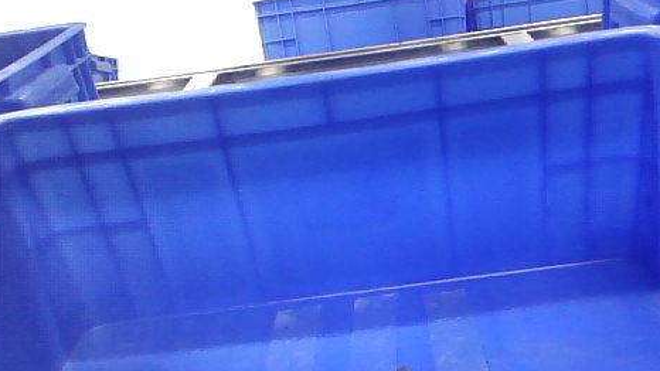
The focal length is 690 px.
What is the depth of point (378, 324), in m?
0.457
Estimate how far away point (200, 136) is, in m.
0.432
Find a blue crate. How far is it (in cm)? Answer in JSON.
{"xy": [422, 7], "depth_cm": 132.9}
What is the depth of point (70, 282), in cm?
47.0
